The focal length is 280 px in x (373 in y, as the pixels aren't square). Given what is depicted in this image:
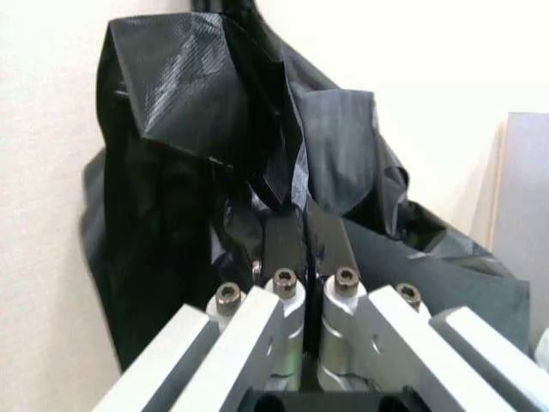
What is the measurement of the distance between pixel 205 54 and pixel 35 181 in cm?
17.7

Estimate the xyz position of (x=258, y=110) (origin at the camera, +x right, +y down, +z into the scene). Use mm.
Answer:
(-9, -43, 158)

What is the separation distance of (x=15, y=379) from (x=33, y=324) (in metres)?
0.038

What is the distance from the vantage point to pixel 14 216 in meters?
0.216

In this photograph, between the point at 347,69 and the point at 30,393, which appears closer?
the point at 30,393

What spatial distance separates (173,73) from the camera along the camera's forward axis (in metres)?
0.135

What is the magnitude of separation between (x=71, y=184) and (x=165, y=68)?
155mm

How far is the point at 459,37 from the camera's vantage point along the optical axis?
41.8cm

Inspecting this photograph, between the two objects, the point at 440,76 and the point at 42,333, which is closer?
the point at 42,333

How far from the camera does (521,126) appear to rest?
1.748 feet

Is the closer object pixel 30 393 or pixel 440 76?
pixel 30 393

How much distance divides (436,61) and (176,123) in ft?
1.360

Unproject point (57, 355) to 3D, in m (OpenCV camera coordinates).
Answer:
(-0.196, 0.098, 0.247)

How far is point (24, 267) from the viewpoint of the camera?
225 mm

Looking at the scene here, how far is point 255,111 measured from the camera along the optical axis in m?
0.159

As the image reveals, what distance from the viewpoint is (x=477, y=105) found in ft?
1.544

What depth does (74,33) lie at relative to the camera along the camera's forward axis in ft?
0.694
